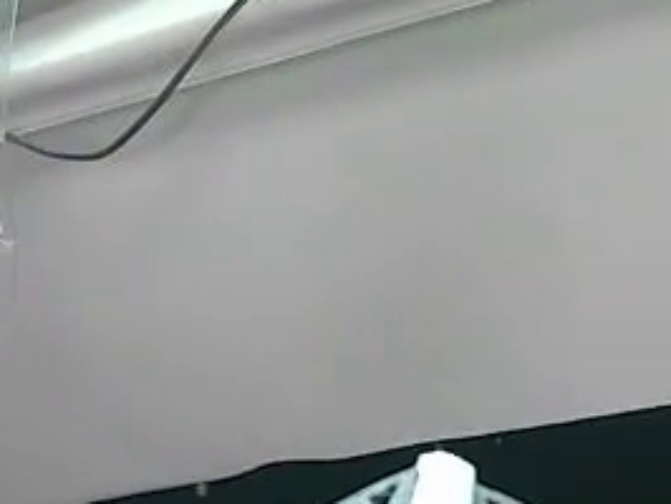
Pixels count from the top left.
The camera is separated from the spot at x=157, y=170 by 48cm.
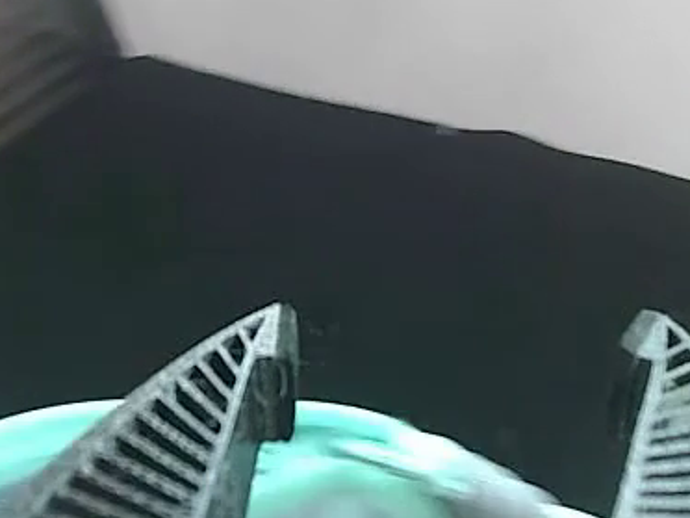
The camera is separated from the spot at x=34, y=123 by 79cm.
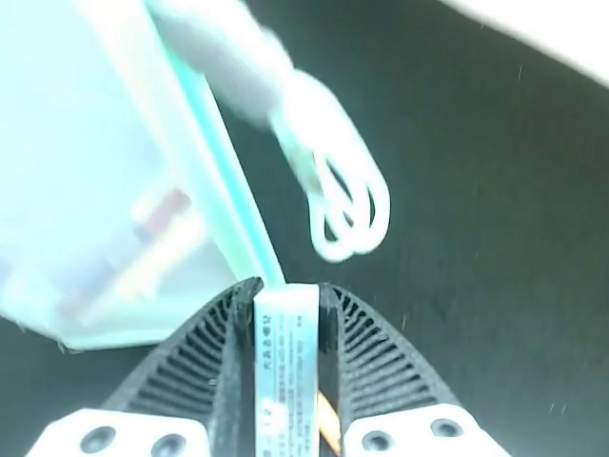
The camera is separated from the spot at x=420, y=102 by 35cm.
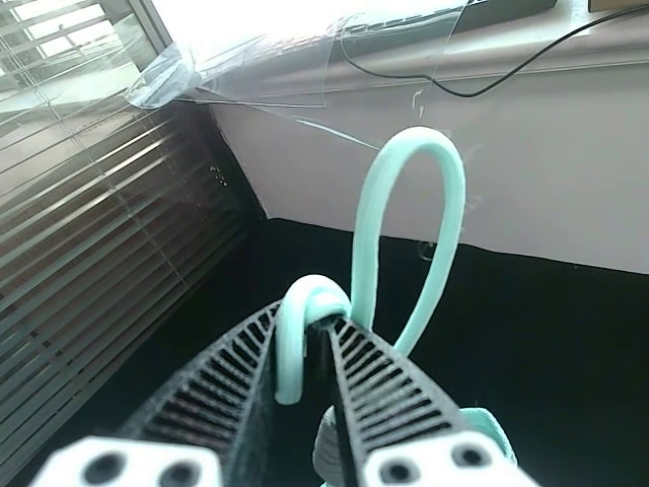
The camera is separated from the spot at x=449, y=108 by 46cm.
